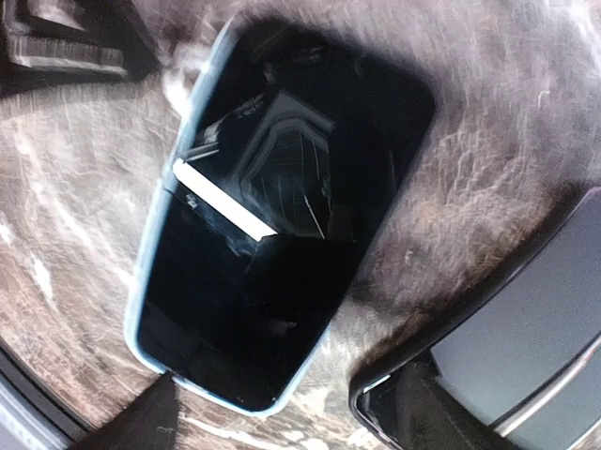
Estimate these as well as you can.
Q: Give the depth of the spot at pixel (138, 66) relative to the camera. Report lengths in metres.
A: 0.092m.
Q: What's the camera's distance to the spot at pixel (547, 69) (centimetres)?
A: 10.0cm.
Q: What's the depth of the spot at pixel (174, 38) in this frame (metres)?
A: 0.113m.
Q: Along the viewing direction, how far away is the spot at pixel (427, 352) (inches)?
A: 4.5in.
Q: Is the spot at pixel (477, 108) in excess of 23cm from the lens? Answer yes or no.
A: No.
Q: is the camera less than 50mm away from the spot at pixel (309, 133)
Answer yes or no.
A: No.
